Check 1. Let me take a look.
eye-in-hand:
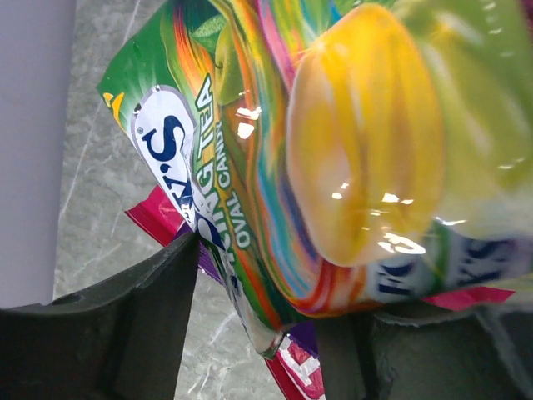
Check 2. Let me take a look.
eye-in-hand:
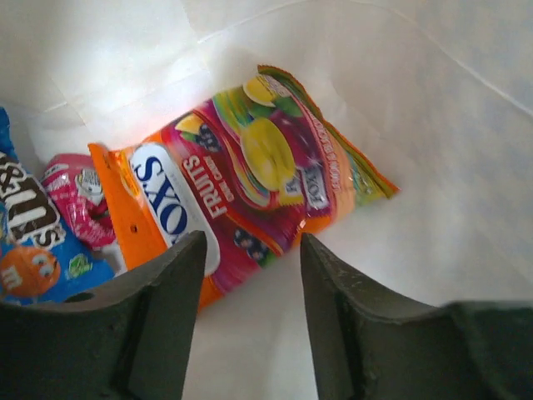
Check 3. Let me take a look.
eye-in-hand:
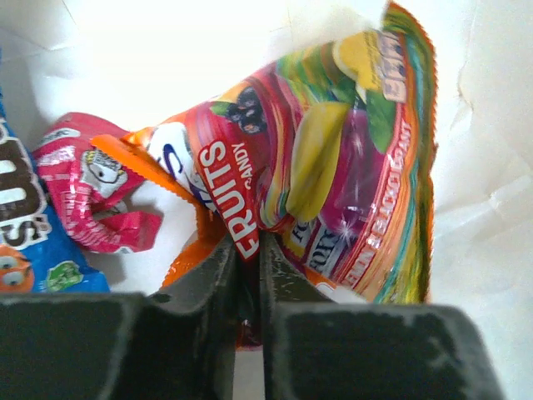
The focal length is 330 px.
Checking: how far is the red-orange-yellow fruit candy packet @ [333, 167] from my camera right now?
About 0.120 m.
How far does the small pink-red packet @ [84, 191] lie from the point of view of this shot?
About 0.140 m.
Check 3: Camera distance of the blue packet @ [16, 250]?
About 0.129 m.
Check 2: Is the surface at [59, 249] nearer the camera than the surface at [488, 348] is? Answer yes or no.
No.
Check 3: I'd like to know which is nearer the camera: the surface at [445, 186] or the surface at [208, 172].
The surface at [208, 172].
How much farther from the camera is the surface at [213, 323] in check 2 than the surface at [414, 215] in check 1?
0.135 m.
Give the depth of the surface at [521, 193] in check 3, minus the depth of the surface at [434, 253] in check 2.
-0.053 m.
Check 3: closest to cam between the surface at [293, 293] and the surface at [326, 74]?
The surface at [293, 293].
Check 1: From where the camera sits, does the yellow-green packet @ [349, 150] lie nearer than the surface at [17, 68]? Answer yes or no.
Yes.
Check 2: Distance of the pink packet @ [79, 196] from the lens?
About 0.204 m.
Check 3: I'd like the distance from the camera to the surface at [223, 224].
About 0.132 m.
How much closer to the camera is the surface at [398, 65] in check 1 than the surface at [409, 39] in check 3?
0.052 m.
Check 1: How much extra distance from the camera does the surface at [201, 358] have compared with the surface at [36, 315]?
About 0.204 m.
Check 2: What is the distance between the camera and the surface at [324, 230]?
About 0.227 m.
